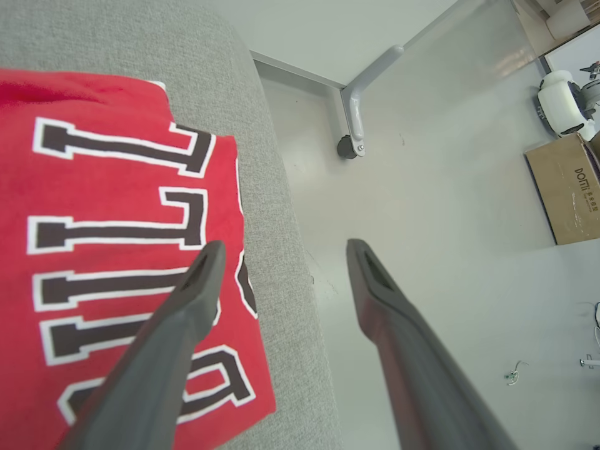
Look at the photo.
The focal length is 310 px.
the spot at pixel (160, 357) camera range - 0.065 meters
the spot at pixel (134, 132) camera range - 0.147 meters
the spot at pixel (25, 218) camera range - 0.111 meters
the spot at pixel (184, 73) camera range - 0.216 meters
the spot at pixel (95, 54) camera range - 0.174 meters
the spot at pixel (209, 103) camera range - 0.223 meters
